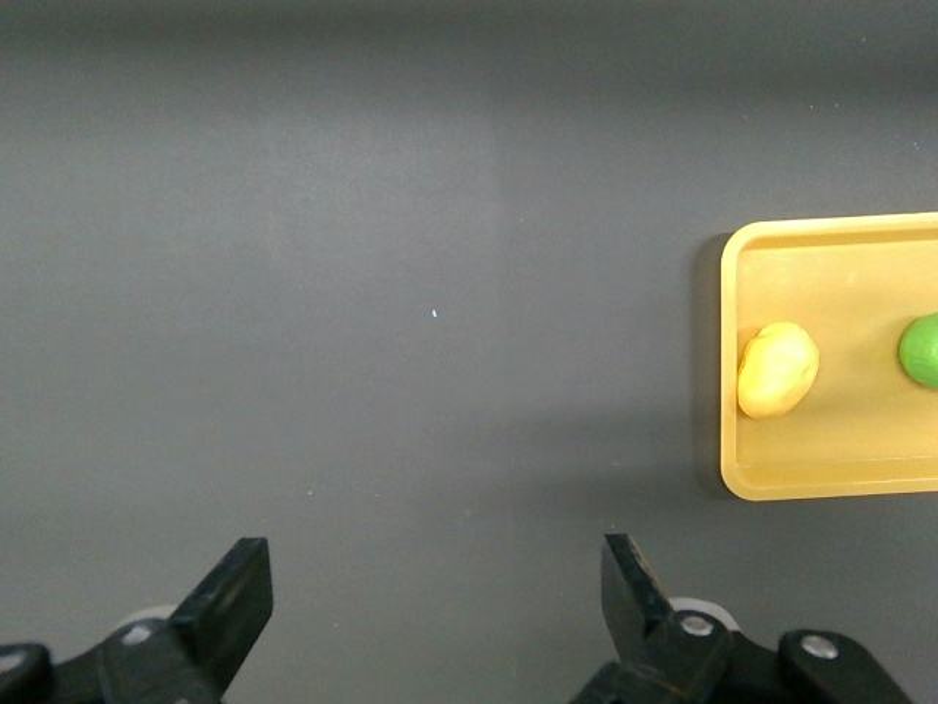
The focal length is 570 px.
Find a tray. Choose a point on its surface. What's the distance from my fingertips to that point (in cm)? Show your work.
Where the fingertips would meet: pixel (437, 573), depth ≈ 16.4 cm
Tray: pixel (852, 279), depth ≈ 54.4 cm
Ahead = object depth - fingertip depth = 54.4 - 16.4 = 38.0 cm
Right of the fingertips ≈ 37.6 cm
Down from the fingertips ≈ -13.8 cm
Straight-line distance = √(ahead² + right² + down²) = √(38.0² + 37.6² + (-13.8)²) = 55.2 cm
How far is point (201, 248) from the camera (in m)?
0.544
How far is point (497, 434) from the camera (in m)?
0.566
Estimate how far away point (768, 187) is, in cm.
53.6
